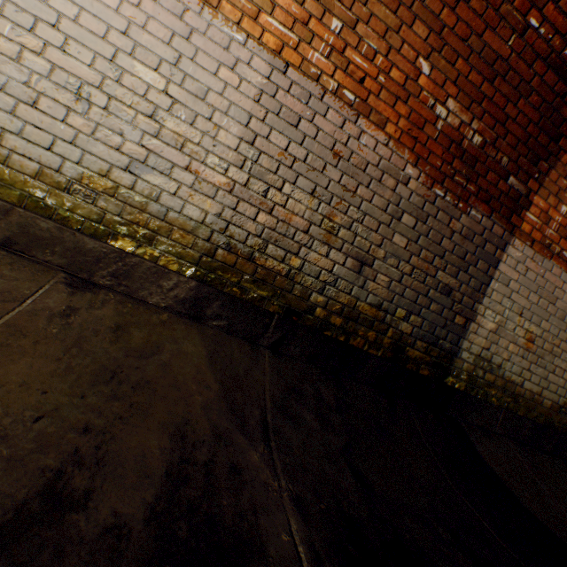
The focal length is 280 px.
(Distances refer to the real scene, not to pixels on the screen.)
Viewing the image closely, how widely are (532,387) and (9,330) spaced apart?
4.28m

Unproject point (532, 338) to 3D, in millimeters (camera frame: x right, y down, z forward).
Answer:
(2591, 575, 2945)

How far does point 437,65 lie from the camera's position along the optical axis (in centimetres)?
228

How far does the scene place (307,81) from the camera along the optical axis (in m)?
2.05

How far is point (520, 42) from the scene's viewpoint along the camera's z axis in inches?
91.5

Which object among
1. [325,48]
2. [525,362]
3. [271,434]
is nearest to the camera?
[271,434]

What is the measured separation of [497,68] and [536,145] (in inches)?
31.8

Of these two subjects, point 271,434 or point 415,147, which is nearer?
point 271,434

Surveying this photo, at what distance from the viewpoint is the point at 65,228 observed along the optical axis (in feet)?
5.32

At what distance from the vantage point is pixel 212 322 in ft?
6.22

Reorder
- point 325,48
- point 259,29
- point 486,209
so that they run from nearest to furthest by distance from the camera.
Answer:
point 259,29 → point 325,48 → point 486,209

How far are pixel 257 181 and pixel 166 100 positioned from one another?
74cm

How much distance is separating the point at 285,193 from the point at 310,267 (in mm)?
576

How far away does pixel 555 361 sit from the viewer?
307 cm

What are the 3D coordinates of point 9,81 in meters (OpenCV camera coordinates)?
(-1.53, -1.13, 1.58)

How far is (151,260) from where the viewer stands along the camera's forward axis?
6.11 ft

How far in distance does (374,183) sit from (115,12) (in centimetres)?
200

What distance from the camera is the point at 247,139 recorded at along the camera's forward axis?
1.97 meters

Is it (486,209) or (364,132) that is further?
(486,209)

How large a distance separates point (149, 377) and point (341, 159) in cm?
195

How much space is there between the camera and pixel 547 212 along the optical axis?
2.81m

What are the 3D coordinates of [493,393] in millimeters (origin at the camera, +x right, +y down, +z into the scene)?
(2103, 1107, 2846)

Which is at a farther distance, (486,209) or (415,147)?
(486,209)
